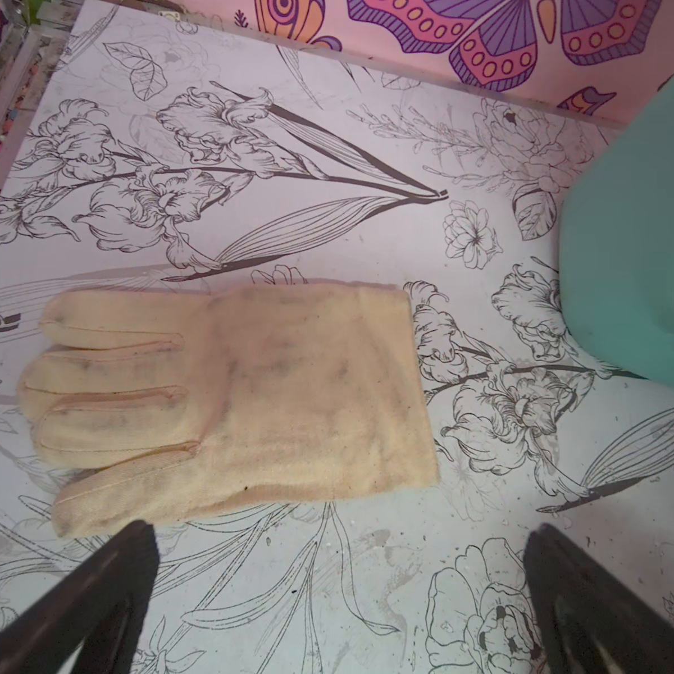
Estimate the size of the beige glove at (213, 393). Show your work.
Actual size ≈ 23.1 cm
Opposite edges: (32, 420), (416, 365)
Size in the image = √((416 − 32)² + (420 − 365)²) = 388 px
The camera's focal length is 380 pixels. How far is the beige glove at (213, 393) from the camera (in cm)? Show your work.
Depth = focal length × actual size ÷ size in the image = 380 × 23.1 ÷ 388 = 22.6 cm
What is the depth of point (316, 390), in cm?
25.0
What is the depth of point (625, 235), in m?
0.264
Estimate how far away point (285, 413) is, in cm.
24.0
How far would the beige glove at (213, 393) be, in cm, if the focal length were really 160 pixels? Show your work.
Depth = focal length × actual size ÷ size in the image = 160 × 23.1 ÷ 388 = 9.5 cm
